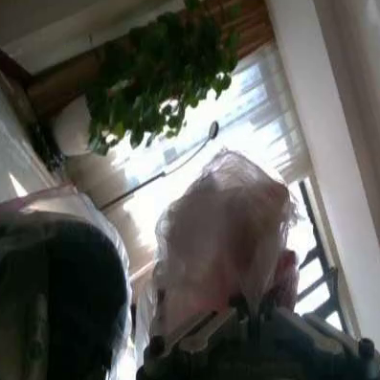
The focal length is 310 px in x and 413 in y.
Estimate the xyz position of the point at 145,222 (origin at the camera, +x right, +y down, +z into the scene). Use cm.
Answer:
(-41.9, 24.2, 313.4)

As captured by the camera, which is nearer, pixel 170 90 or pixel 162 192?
pixel 170 90

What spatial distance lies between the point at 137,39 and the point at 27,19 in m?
0.677

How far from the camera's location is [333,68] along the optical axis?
8.153 feet

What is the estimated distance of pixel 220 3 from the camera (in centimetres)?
309.0

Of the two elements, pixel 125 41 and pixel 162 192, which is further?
pixel 162 192

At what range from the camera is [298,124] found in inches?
136.37

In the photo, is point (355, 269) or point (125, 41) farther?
point (355, 269)

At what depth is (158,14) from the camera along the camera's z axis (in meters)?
2.707

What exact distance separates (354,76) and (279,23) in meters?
0.970

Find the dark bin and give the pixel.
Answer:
(39,301)

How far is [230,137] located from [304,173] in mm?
942

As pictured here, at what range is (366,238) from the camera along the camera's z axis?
8.992 ft

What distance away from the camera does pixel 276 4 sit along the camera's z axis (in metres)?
3.080

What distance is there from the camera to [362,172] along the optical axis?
252.9 cm

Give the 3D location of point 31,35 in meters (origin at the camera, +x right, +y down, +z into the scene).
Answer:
(-0.995, -0.732, 2.148)

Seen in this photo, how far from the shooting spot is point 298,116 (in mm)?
3415

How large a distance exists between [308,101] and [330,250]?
1464 millimetres

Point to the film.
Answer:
(226,230)
